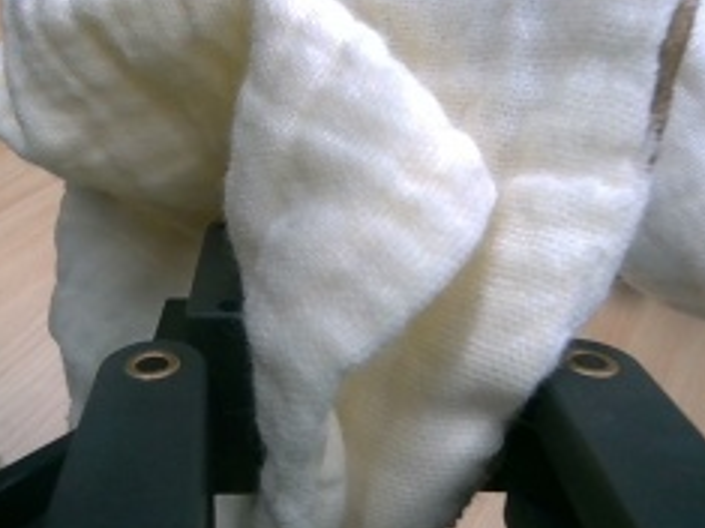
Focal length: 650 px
Please report the distance between the lens and the spot at 52,379. around 30.0 centimeters
I need the actual distance from the spot at 286,403 to the spot at 571,25, not the on-screen one. around 5.0 centimeters
Does the spot at 367,472 sit beyond the 10 centimeters mark from the camera? no
Along the viewing direction, how far away is the spot at 55,427? around 28.6 centimeters
The spot at 13,400 and the spot at 286,403: which of them is farther from the lens? the spot at 13,400
Say the depth of the spot at 406,454. around 7.8 centimeters
The spot at 52,379 and the spot at 406,454: distance? around 27.0 centimeters
